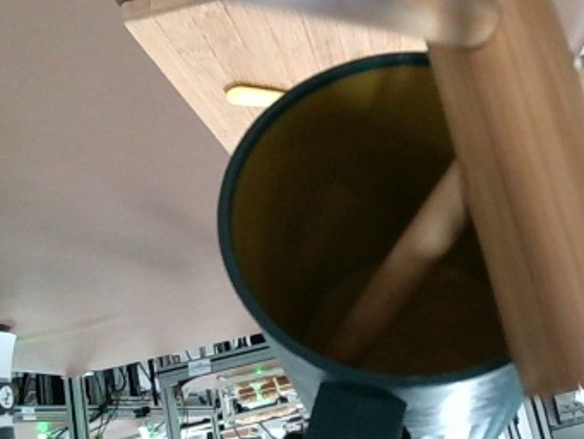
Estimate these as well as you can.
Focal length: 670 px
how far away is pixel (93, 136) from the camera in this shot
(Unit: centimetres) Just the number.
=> 61.0
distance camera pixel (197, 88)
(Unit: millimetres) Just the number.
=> 532
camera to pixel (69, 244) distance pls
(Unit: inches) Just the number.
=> 34.1
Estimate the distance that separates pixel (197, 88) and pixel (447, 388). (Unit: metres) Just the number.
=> 0.444
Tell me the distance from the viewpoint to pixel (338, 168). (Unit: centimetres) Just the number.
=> 17.3
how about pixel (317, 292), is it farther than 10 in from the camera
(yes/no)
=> No.
